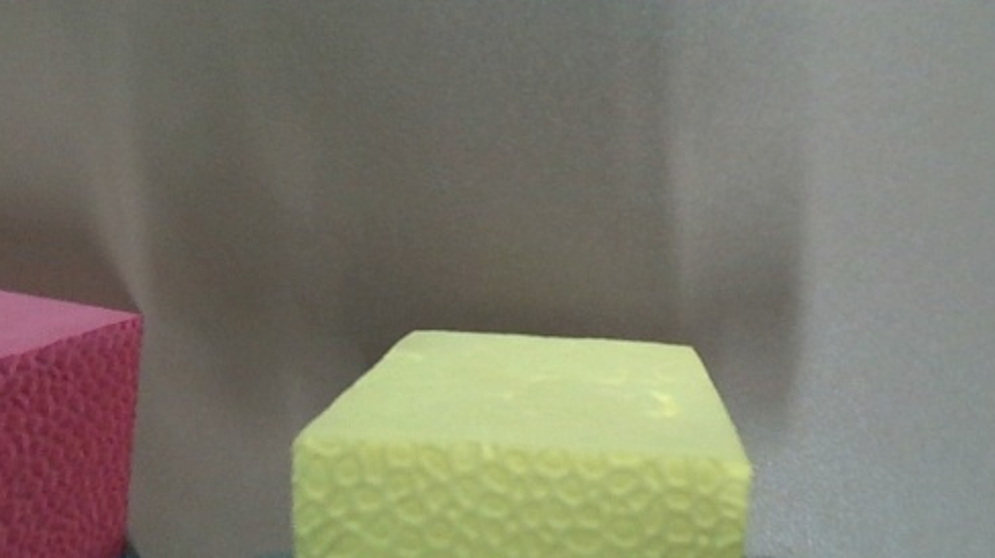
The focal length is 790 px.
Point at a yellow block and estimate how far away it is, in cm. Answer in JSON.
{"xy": [525, 506], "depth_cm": 10.2}
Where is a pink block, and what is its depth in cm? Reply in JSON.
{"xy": [35, 375], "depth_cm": 14.9}
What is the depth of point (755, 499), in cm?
17.7
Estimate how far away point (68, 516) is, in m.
0.164
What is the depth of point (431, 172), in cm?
17.4
